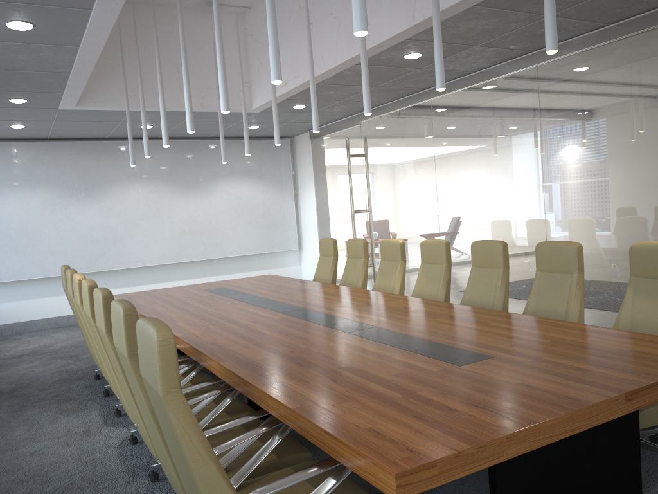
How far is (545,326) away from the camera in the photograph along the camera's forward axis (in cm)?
393

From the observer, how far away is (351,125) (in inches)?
416

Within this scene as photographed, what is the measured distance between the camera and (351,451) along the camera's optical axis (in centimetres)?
220

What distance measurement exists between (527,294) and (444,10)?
3.84 m

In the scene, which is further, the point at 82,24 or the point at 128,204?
the point at 128,204

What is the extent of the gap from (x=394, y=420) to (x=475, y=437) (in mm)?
367

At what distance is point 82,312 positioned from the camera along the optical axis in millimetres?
5017

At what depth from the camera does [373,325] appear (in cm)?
441

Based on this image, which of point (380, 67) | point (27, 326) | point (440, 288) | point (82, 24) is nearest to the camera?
point (82, 24)

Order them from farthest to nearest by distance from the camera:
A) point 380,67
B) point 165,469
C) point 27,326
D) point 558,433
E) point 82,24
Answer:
point 27,326, point 380,67, point 82,24, point 165,469, point 558,433

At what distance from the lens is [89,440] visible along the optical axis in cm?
489

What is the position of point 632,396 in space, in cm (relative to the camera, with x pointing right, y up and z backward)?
(137, -67, -257)

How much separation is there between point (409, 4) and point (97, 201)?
761 cm

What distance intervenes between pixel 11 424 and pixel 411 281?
6065 millimetres

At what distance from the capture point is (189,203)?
1168 cm

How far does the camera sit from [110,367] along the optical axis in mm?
4331

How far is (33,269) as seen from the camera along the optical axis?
33.9ft

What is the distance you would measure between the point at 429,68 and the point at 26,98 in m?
5.12

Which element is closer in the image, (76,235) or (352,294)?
(352,294)

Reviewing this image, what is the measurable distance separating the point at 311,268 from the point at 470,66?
648 centimetres

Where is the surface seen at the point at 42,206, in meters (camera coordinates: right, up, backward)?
(-5.22, 0.74, -10.38)

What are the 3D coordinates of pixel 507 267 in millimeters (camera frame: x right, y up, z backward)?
(1657, -187, -5278)
